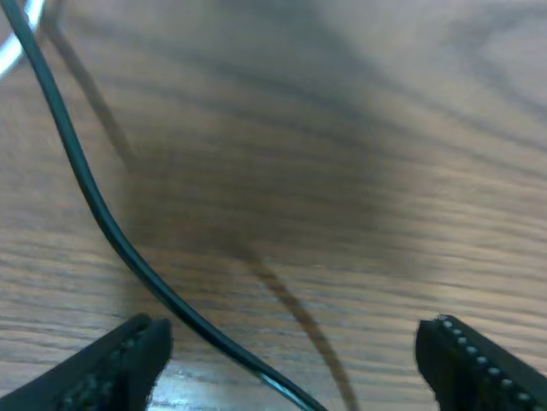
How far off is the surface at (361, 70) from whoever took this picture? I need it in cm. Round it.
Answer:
16cm.
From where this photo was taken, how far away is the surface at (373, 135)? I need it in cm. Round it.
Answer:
16cm.
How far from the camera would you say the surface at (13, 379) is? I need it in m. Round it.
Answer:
0.13m.
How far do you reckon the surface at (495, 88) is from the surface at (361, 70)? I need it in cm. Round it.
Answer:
7cm.
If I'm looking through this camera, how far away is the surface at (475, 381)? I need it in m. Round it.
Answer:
0.07m.
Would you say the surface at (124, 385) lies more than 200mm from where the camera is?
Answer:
No.
